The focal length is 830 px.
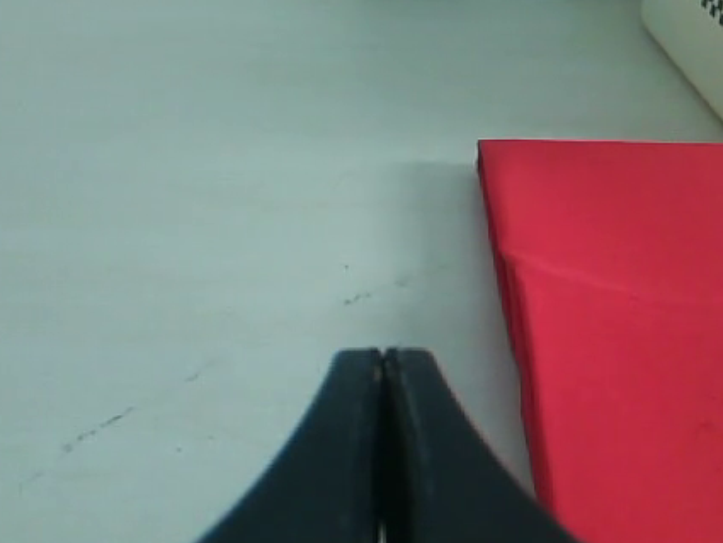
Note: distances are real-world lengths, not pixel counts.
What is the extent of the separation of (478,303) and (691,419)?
0.100 m

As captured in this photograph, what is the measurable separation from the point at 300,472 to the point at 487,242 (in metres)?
0.334

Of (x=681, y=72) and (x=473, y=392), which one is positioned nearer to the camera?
(x=473, y=392)

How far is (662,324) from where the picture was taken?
35.0cm

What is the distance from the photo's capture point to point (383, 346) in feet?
1.173

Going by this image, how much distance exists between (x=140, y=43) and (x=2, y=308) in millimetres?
258

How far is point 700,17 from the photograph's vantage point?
1.651 feet

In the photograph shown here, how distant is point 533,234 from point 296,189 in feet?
0.427

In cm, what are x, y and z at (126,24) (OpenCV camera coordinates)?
(-16.7, -17.5, 58.7)

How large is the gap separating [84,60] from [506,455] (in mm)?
388

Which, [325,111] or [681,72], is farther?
[681,72]

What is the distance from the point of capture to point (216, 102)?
50.8 cm

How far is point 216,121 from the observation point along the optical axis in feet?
1.610

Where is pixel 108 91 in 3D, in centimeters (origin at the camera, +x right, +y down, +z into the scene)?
(-15.7, -11.2, 51.6)

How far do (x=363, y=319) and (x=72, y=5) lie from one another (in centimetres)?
38.9

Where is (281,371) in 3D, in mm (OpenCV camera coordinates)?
(-32, 40, 347)

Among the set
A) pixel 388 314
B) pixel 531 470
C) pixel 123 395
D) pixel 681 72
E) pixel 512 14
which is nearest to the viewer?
pixel 531 470

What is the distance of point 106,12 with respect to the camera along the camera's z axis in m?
0.601

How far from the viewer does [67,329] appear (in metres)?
0.363

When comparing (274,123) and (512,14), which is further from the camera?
(512,14)

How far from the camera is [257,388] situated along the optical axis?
1.115 feet

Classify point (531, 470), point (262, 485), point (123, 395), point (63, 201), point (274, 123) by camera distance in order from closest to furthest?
point (262, 485)
point (531, 470)
point (123, 395)
point (63, 201)
point (274, 123)

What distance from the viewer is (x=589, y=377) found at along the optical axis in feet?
1.073
